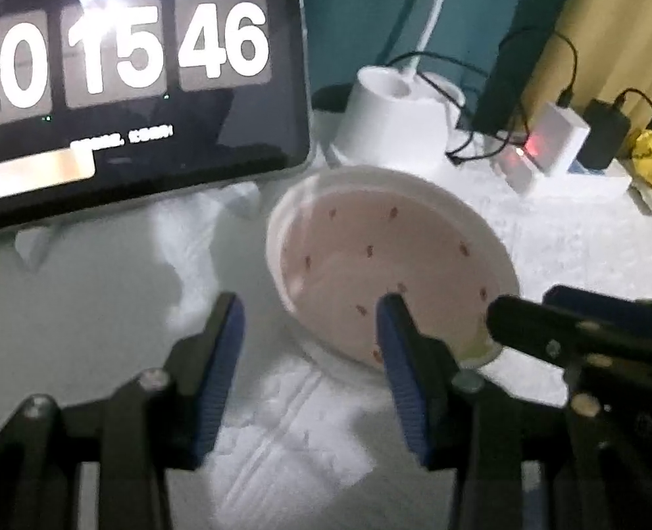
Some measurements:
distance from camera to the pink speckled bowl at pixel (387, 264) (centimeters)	23.4
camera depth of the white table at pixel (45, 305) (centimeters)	17.1
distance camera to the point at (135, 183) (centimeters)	21.0
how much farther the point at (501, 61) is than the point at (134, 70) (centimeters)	15.0
